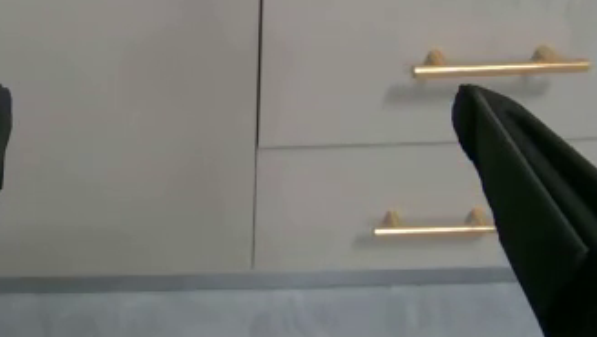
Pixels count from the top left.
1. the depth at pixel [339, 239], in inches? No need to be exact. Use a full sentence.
From the lens, pixel [339, 239] is about 29 inches away.
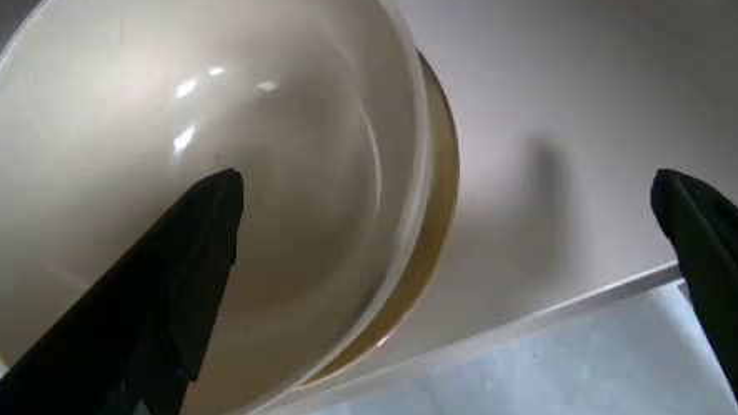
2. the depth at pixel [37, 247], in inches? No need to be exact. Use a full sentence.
From the lens, pixel [37, 247] is about 7 inches away.
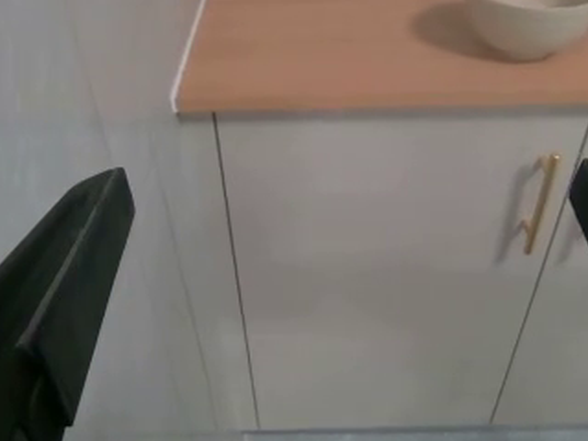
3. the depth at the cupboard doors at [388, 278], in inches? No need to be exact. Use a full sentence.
From the lens, the cupboard doors at [388, 278] is about 30 inches away.
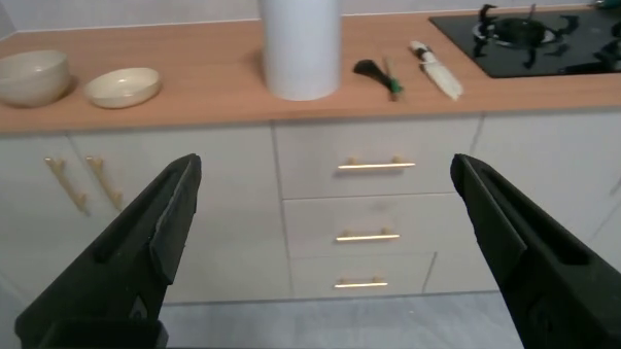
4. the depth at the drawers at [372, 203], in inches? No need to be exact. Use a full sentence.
From the lens, the drawers at [372, 203] is about 31 inches away.
